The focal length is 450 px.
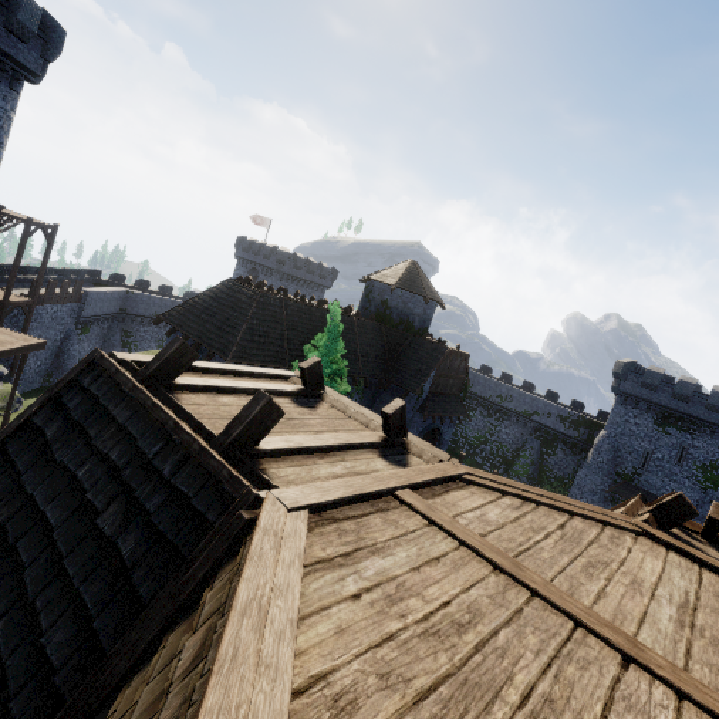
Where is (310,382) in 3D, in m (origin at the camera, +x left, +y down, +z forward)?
(0.67, 0.30, 6.36)

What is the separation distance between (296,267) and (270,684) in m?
62.2

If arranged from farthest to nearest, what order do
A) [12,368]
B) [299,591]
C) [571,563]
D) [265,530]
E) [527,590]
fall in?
[12,368] → [571,563] → [527,590] → [265,530] → [299,591]

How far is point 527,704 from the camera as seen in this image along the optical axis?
228 centimetres

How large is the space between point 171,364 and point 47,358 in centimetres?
4478

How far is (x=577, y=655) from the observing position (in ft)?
9.06

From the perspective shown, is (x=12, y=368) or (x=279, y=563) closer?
(x=279, y=563)

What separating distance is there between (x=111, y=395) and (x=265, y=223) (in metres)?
63.3

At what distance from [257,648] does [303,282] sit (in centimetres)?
6423

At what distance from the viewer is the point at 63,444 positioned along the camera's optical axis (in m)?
4.21

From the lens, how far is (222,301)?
23.3 metres

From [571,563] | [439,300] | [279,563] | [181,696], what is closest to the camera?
[181,696]

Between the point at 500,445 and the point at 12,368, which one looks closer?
the point at 12,368

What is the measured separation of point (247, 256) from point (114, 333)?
21.3 m

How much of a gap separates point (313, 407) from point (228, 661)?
13.5ft

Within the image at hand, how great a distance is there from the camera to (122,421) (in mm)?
4109

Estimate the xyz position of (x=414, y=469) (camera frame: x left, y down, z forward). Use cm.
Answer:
(-55, 109, 466)

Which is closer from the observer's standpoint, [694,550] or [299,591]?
[299,591]

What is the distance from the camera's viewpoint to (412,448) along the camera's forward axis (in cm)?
547

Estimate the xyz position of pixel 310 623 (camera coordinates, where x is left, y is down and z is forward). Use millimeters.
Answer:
(234, 1259, 2308)

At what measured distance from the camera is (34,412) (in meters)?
4.66

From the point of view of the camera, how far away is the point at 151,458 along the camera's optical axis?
372 cm

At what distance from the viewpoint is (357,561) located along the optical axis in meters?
2.93
